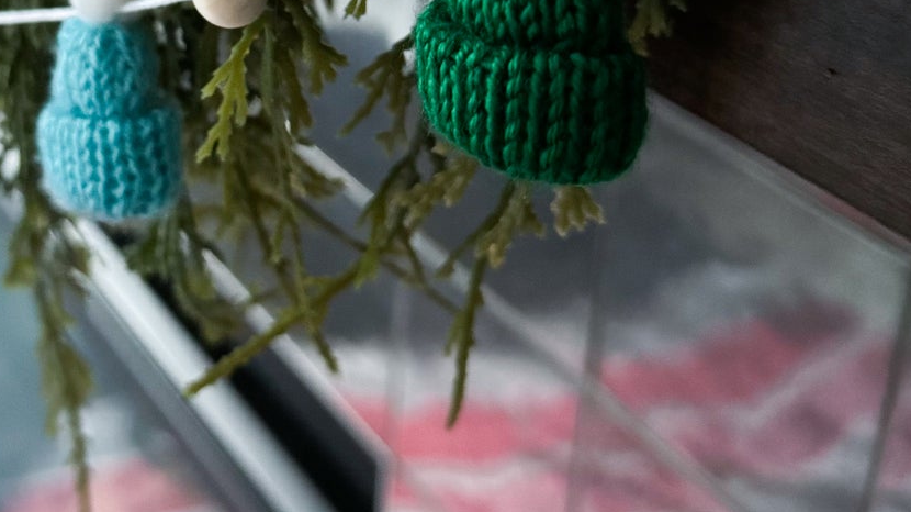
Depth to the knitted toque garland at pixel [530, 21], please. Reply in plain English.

Estimated at 33.0cm.

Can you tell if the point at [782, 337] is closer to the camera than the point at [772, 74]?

No.

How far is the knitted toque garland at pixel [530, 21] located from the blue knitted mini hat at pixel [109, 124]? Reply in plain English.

Roughly 12.1cm.

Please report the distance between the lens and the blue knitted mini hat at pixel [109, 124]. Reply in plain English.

Its depth is about 42.2cm.

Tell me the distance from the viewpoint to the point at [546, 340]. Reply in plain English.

Somewhere near 54.3cm.

